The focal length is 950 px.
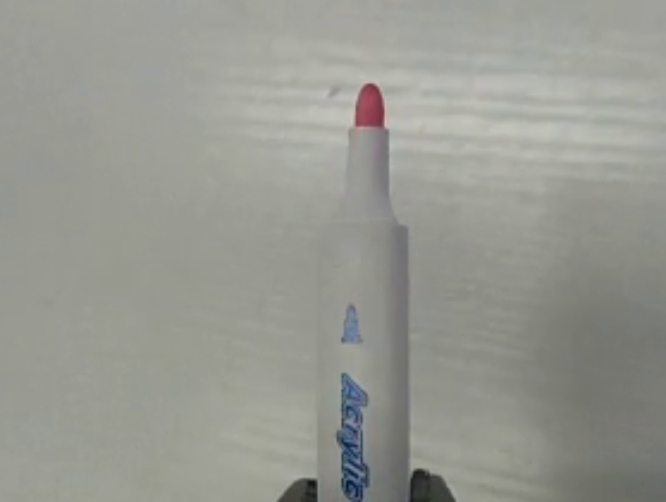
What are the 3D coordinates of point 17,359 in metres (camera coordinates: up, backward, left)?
(-0.028, -0.246, 0.080)

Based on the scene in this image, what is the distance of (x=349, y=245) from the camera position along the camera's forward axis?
0.124 metres

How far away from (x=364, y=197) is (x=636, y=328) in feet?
0.249

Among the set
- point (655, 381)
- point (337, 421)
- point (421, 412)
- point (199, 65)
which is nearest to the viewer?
point (337, 421)

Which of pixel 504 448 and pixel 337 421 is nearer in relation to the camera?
pixel 337 421

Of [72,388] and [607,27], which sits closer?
[607,27]

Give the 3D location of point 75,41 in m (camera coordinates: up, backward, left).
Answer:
(0.048, -0.234, 0.060)

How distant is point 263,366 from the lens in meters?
0.213

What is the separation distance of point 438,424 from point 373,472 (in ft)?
0.258

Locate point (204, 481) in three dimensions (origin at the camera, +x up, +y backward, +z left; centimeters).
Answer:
(-5.5, -22.1, 3.0)

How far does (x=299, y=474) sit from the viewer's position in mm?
209

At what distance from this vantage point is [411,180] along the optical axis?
7.73 inches

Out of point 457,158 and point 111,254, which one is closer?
point 457,158

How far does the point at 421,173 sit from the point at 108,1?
0.287 ft

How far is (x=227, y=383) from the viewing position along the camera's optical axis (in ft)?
0.713

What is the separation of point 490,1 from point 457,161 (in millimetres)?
31

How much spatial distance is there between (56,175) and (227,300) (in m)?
0.056

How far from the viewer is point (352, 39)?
20.2 centimetres

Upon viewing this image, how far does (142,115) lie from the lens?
0.226 metres

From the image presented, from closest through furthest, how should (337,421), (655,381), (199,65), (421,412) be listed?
1. (337,421)
2. (655,381)
3. (421,412)
4. (199,65)

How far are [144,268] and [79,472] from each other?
0.183 feet

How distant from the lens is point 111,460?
0.233 meters

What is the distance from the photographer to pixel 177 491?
225 mm
